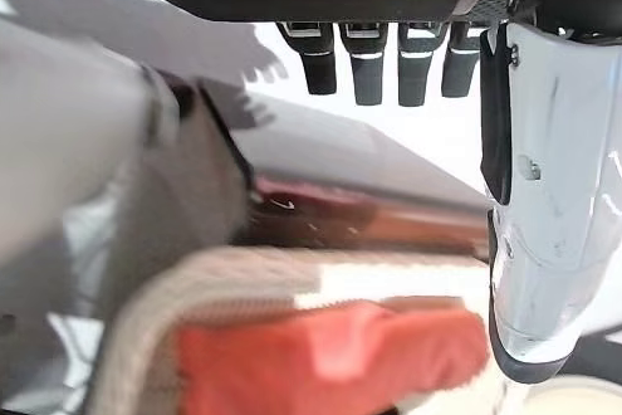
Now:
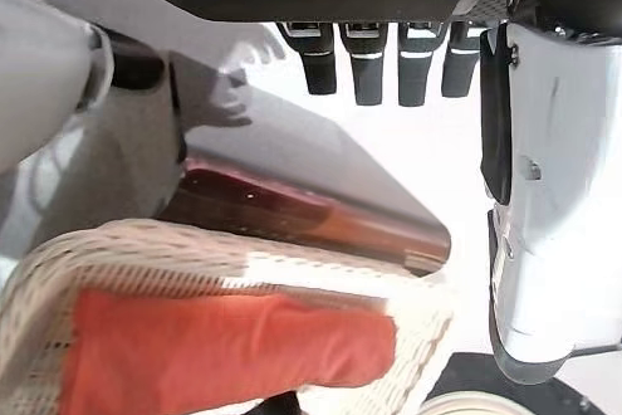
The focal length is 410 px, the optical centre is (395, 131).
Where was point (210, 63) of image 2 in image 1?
[241, 84]
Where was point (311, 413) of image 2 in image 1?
out of view
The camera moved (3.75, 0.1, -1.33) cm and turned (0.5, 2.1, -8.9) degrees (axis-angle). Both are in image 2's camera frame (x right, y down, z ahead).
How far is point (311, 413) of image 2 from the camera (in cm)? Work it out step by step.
Same point in image 1: out of view, so can't triangulate
Depth ≈ 38.6 cm
